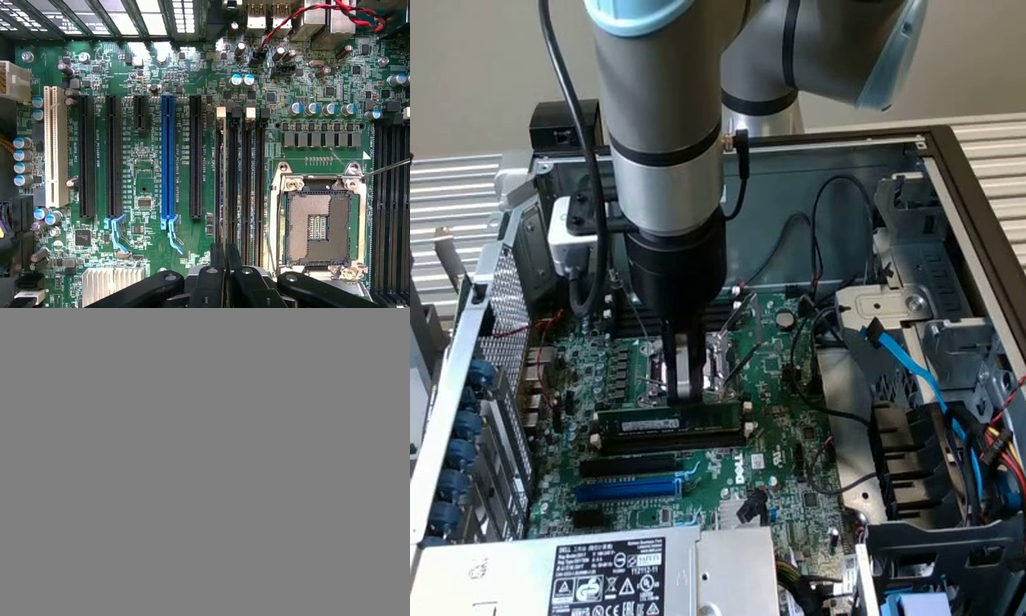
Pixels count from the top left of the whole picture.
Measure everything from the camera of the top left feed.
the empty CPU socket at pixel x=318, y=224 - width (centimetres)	4.8
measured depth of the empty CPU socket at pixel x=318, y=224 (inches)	7.7
